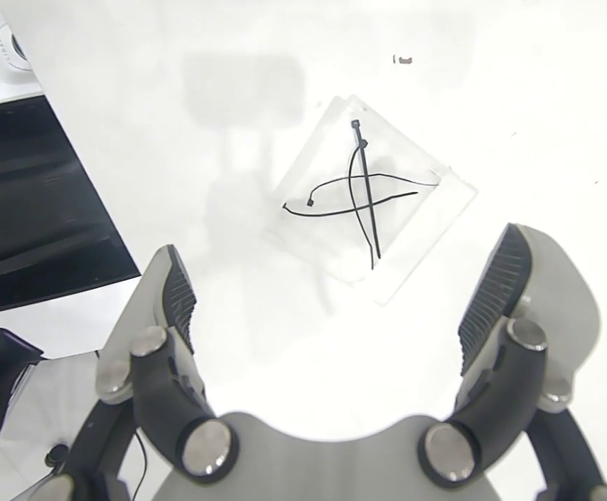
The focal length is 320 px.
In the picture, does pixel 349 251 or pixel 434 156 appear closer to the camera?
pixel 434 156

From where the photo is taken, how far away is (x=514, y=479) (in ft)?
1.079

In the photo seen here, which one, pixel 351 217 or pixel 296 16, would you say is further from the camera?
pixel 351 217

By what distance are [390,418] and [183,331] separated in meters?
0.260

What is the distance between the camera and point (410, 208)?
0.218 m

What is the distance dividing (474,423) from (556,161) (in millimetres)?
222

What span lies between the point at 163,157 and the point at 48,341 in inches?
24.96

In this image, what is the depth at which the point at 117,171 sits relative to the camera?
8.24 inches

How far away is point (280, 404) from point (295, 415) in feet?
0.060

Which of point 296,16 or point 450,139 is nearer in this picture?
point 296,16

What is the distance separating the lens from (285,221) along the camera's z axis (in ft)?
0.731

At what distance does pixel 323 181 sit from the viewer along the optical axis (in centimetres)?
21.1

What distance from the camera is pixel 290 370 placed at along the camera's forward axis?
0.903ft

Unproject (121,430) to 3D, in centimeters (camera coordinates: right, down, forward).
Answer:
(-4.4, 4.3, 8.5)

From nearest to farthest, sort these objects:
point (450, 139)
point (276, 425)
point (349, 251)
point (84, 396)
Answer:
point (450, 139)
point (349, 251)
point (276, 425)
point (84, 396)

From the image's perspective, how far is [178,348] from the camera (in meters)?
0.089

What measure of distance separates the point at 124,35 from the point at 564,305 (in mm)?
240

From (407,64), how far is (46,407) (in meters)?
1.482

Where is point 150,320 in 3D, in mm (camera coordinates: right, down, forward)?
(-42, 19, 95)

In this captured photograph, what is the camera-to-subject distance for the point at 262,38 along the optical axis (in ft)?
0.582

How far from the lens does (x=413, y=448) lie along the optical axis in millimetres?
59

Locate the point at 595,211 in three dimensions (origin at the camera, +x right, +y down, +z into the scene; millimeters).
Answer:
(220, -30, 217)

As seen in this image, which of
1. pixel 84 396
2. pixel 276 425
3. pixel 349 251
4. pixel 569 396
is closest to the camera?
pixel 569 396
